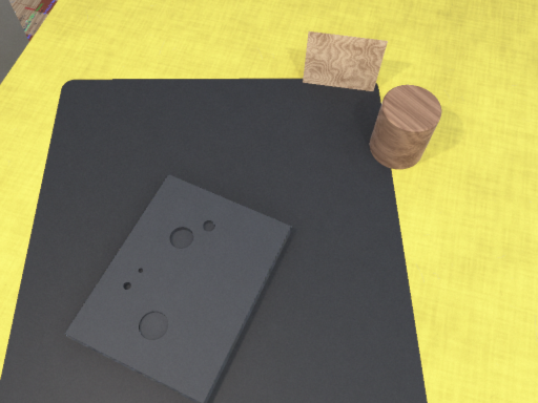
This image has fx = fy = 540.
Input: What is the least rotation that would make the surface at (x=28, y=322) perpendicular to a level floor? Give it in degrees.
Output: 90 degrees
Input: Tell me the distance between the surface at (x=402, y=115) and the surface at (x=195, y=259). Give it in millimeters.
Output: 211 mm
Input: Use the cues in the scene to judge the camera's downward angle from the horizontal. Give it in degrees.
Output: 61 degrees
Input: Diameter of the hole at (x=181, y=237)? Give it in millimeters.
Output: 20 mm
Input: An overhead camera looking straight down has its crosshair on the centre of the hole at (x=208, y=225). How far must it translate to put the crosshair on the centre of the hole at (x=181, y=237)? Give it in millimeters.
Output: 25 mm
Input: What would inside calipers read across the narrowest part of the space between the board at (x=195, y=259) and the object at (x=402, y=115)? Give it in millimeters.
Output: 111 mm
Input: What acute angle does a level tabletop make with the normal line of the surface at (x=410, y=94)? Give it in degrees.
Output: 90 degrees
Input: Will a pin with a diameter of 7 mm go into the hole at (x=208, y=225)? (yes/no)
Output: Yes
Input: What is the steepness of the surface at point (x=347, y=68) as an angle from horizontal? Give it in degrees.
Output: 90 degrees
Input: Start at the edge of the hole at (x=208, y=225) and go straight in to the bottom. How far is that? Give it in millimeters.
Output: 5 mm
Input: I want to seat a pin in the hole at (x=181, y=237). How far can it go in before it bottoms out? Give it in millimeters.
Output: 6 mm
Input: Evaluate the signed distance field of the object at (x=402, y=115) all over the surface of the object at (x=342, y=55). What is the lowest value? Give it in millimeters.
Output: 45 mm
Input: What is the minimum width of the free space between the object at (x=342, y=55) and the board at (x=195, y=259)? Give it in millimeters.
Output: 161 mm
